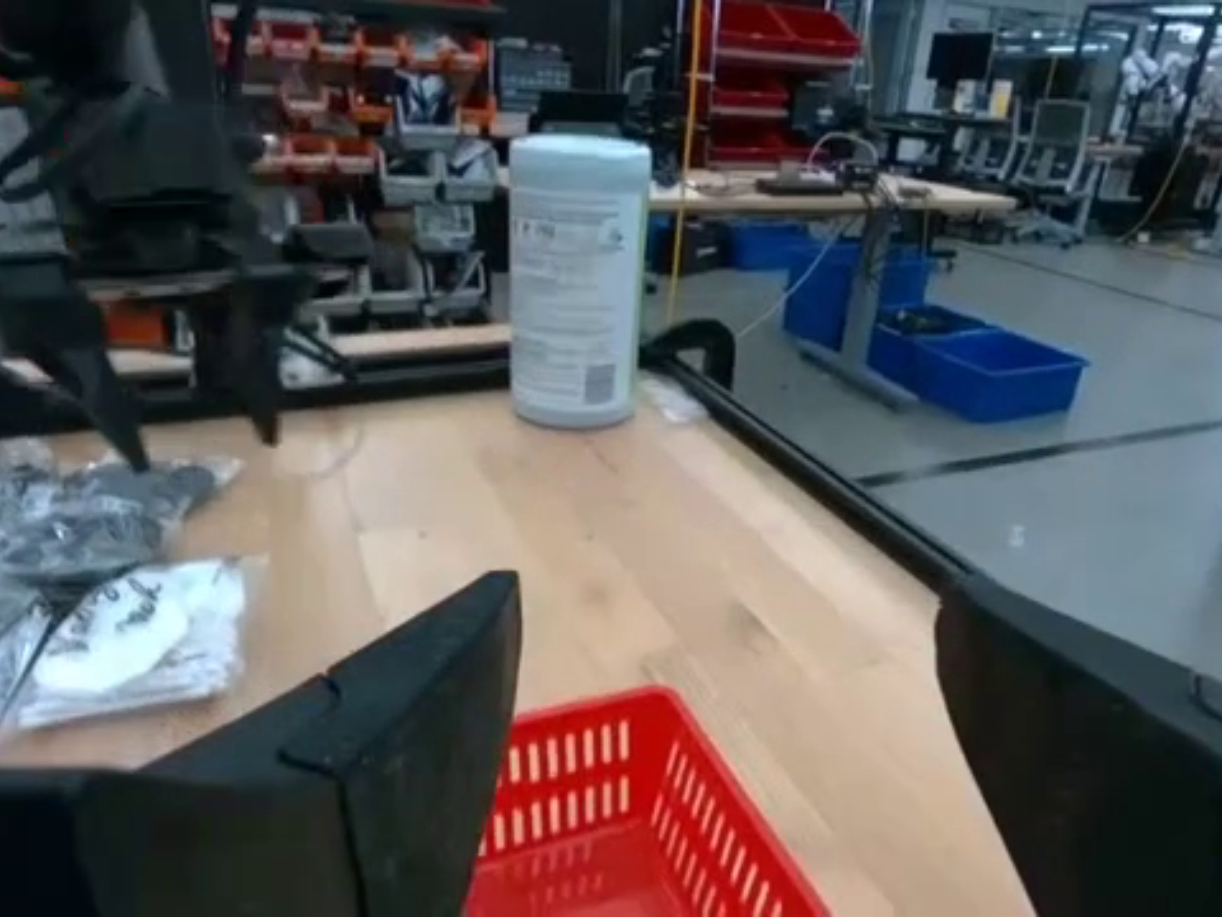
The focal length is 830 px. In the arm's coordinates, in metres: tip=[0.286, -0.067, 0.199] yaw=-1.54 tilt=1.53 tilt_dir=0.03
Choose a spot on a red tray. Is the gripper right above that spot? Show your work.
Red tray: pixel (630, 831)
Where the gripper would land: below the picture
Error right in the picture ≈ -0.010 m
Error up in the picture ≈ 0.139 m
Picture right, in the arm's axes = (cos(yaw), sin(yaw)) = (cos(-1.54), sin(-1.54)) = (0.031, -1.000)
Picture up, in the arm's axes = (-sin(yaw), cos(yaw)) = (1.000, 0.031)
Move = error right × picture right + error up × picture up = -0.010 × (0.031, -1.000) + 0.139 × (1.000, 0.031) = (0.139, 0.014) m
Target = tip + move = (0.286, -0.067) + (0.139, 0.014) = (0.425, -0.053) m
Distance to move = √(0.139² + 0.014²) = 0.140 m
Lined up (within 0.02 m)? 0.140 ≥ 0.02, so no
